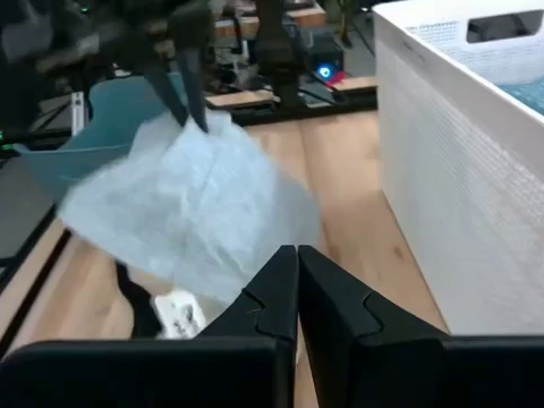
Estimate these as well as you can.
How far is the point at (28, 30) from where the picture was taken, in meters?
0.23 m
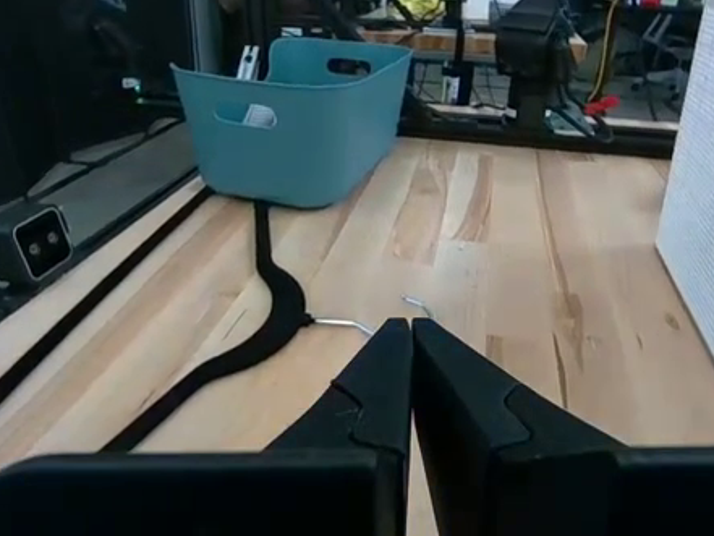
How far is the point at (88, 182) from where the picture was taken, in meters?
2.70 m
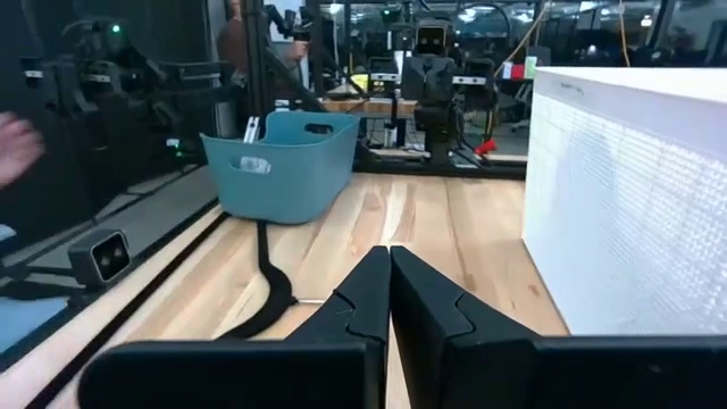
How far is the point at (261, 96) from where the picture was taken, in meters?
0.72 m
